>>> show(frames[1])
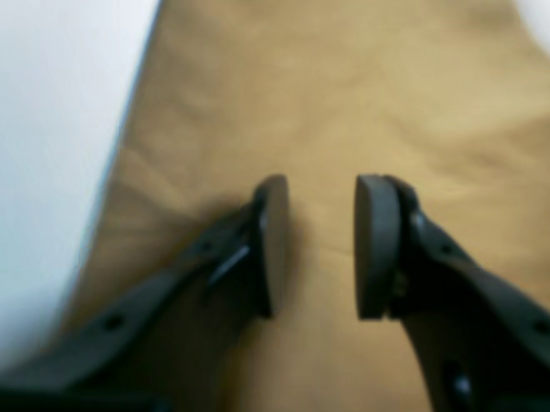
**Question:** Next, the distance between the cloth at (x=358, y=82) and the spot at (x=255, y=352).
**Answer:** approximately 13.2 centimeters

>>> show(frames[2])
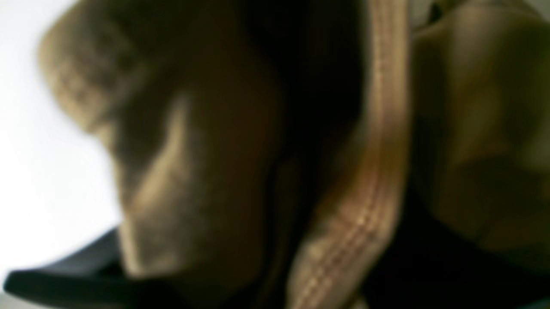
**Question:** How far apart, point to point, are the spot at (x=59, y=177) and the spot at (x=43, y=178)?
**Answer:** approximately 1.9 centimeters

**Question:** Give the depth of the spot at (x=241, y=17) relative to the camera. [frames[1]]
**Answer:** approximately 13.4 centimeters

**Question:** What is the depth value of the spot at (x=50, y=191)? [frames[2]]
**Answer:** approximately 19.7 centimeters

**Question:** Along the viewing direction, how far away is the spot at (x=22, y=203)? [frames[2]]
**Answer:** approximately 20.2 centimeters

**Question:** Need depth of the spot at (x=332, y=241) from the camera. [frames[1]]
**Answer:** approximately 16.1 centimeters

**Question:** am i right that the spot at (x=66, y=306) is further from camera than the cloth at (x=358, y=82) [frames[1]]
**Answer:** no

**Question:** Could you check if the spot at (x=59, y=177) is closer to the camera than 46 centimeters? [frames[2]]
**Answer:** yes

